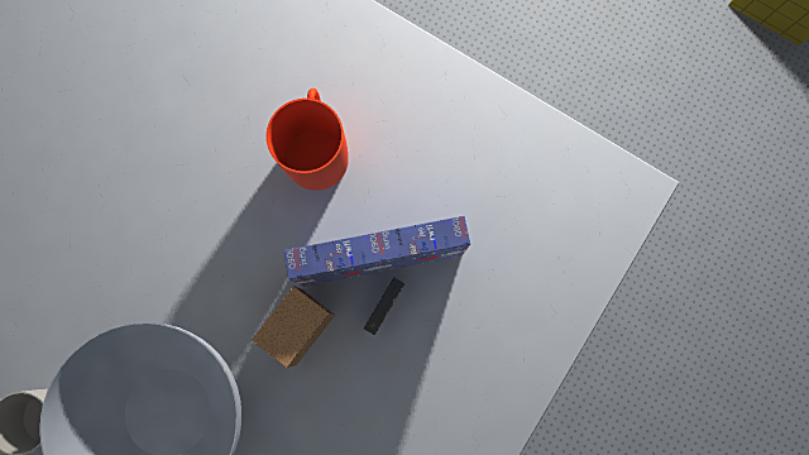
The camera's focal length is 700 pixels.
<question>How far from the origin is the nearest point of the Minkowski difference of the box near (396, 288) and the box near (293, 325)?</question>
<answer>approx. 4.5 cm</answer>
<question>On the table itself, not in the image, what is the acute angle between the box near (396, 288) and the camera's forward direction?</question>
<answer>approx. 31°</answer>
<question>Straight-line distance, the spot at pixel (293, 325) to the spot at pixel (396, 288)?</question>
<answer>approx. 14.4 cm</answer>
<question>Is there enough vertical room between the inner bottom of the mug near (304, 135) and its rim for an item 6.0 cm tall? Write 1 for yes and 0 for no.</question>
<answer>1</answer>
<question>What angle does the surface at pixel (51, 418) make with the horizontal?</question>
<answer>approx. 84°</answer>
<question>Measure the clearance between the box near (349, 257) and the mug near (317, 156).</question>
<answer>approx. 9.0 cm</answer>
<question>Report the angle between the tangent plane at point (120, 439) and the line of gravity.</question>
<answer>approx. 54°</answer>
